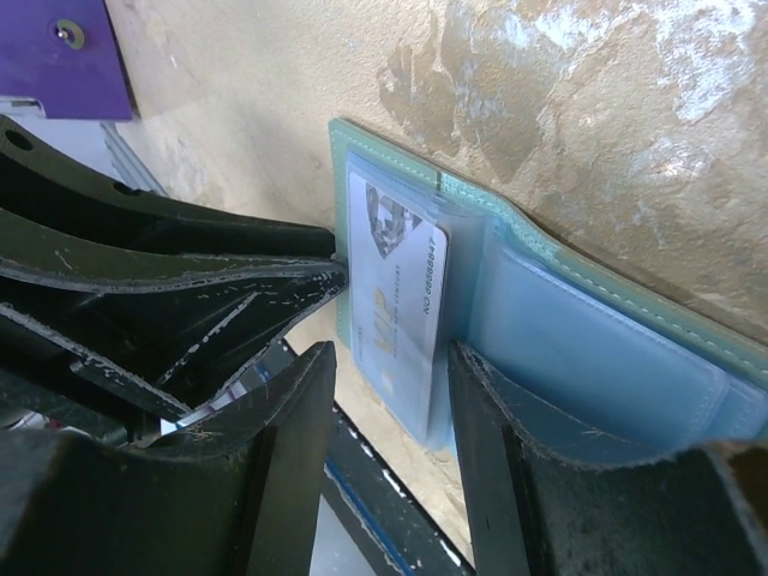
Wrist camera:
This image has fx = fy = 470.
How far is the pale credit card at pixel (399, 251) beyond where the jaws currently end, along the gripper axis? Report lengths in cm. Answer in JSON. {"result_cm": 2.1}
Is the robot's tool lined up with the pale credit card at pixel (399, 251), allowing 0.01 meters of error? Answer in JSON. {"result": false}
